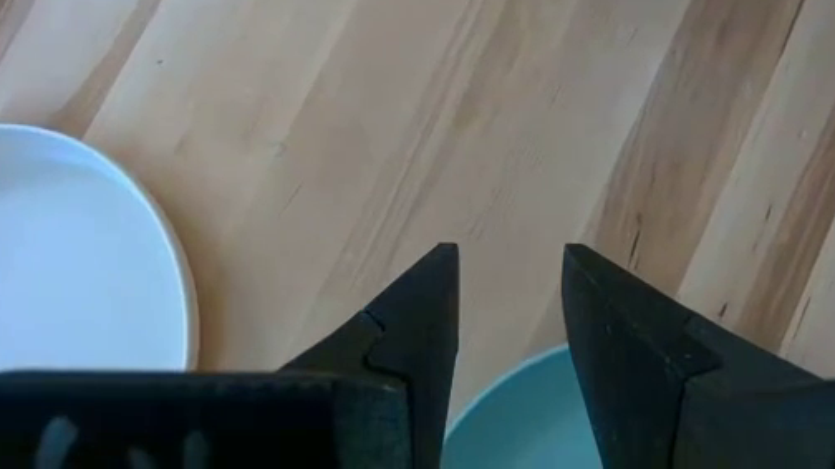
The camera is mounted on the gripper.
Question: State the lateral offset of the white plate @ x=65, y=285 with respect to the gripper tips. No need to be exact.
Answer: 0.19 meters to the left

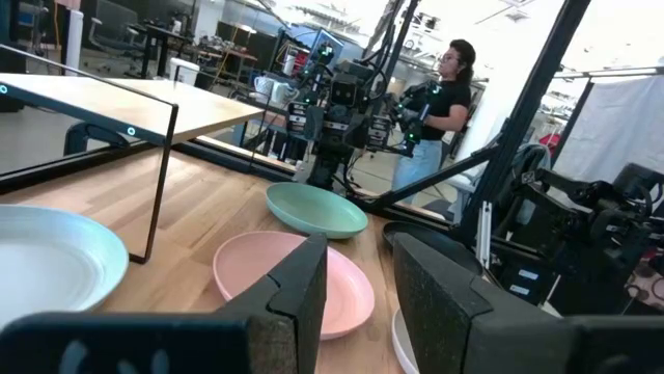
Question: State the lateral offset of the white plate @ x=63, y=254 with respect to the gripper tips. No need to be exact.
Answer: 0.29 meters to the left

